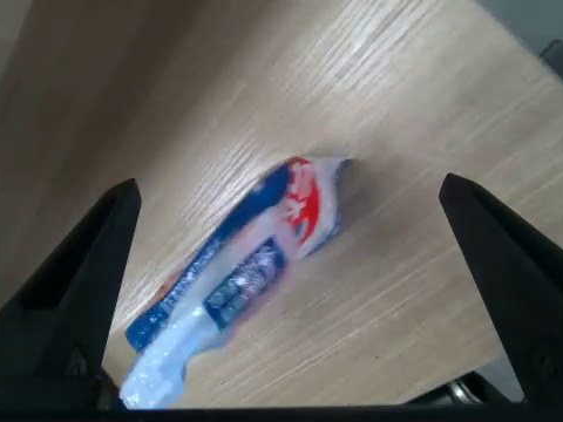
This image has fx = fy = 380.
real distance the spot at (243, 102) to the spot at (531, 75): 17.7 cm.
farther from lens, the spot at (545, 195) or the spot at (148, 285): The spot at (148, 285).
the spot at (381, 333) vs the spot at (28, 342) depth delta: 21.2 cm.
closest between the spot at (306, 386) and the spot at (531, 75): The spot at (531, 75).
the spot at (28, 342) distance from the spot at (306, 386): 27.7 cm.
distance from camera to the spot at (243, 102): 28.0 cm.
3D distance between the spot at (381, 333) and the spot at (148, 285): 21.0 cm.
